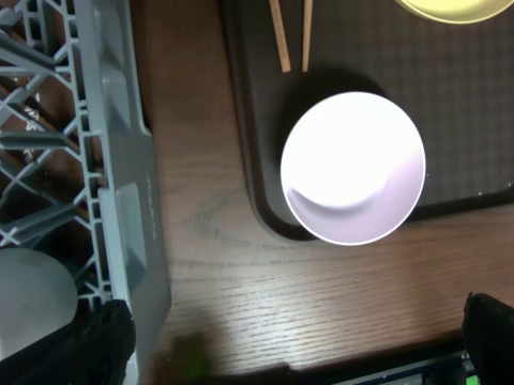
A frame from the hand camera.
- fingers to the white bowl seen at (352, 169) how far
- 9.2 inches
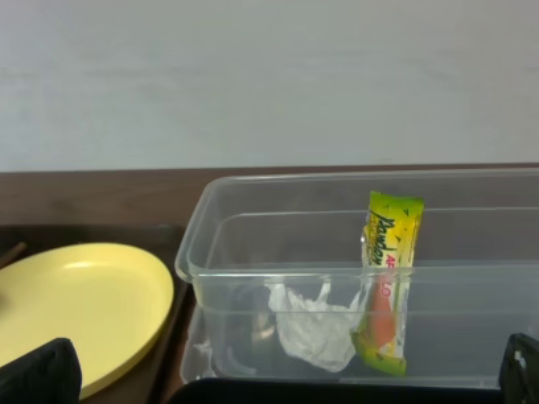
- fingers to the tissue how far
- 6.7 inches
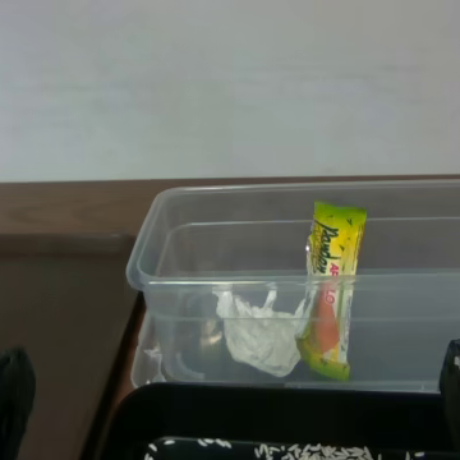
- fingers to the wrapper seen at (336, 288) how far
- 6.1 inches
